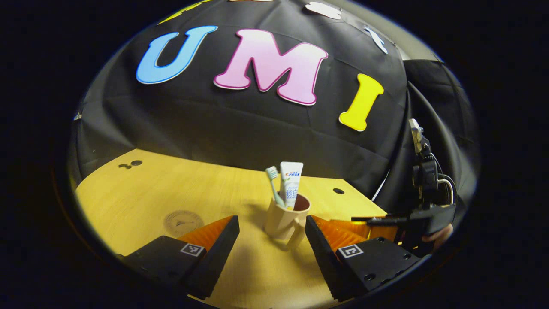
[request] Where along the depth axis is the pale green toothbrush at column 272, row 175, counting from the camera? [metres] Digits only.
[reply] 0.219
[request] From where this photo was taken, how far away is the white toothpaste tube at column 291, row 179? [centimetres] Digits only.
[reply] 25.9
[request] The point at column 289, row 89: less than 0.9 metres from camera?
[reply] yes
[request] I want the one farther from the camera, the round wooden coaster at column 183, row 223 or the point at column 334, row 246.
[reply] round wooden coaster at column 183, row 223
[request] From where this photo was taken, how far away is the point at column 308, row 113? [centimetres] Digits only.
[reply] 47.8
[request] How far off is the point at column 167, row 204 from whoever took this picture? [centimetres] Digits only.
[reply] 23.5
